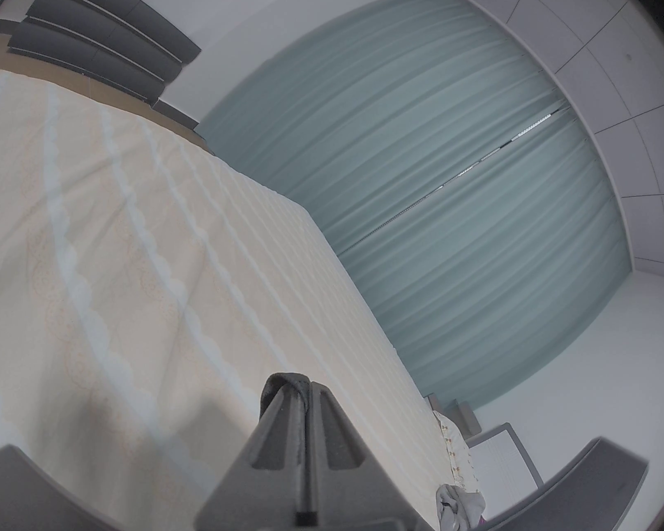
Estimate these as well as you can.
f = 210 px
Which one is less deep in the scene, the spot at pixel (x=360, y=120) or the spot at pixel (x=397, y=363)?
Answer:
the spot at pixel (x=397, y=363)
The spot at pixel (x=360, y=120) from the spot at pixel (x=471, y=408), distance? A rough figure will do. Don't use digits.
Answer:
two hundred thirty-seven centimetres
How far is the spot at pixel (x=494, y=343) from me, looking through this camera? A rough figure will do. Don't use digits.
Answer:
one hundred thirty-two centimetres
